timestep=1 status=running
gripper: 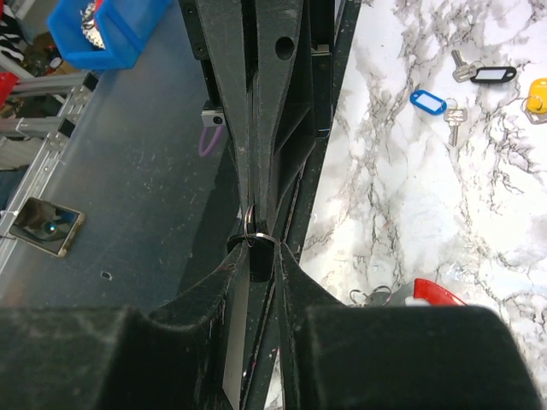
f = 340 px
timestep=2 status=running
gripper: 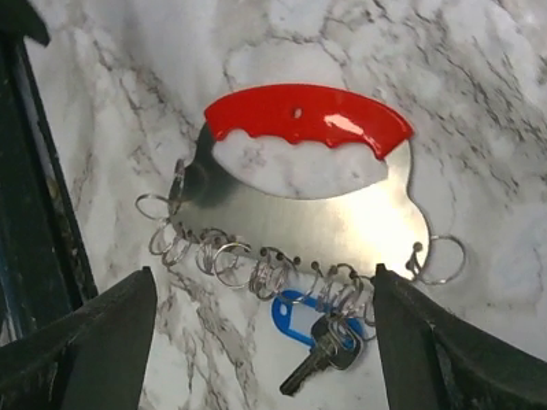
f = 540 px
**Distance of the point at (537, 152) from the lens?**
I'd estimate 203 mm.

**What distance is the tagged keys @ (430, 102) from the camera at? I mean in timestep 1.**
It's roughly 411 mm from the lens.

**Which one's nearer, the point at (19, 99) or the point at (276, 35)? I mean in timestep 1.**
The point at (276, 35) is closer.

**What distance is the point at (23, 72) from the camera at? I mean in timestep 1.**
1556 mm from the camera.

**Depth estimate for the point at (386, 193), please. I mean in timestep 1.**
It's 389 mm away.

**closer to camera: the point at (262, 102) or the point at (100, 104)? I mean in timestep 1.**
The point at (262, 102) is closer to the camera.

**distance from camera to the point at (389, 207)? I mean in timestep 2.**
233 mm from the camera.

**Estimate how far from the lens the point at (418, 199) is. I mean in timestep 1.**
It's 373 mm away.

